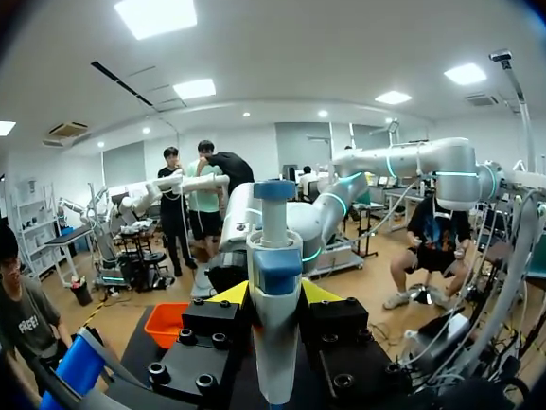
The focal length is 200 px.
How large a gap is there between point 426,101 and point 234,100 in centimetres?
415.1

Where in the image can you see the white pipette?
(273,284)

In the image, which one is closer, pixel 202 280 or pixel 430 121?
pixel 202 280

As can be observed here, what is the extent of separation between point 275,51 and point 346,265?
2.657m

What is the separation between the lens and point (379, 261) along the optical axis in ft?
7.635

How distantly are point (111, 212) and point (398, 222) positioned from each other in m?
5.331

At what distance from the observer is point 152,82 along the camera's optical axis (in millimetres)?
1957

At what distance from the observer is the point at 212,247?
2661 mm

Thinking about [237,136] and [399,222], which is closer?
[399,222]

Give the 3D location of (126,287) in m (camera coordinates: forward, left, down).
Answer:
(1.948, 1.921, 1.072)

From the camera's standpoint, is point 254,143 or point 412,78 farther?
point 254,143

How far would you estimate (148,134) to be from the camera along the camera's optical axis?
4.102m

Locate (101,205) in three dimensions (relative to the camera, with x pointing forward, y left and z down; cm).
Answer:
(266.0, 310.3, 0.6)

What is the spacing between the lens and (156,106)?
9.261 ft

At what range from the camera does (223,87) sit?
8.972 ft

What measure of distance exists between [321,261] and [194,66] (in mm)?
2777

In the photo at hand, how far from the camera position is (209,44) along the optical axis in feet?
4.965

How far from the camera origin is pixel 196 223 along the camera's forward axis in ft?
8.210
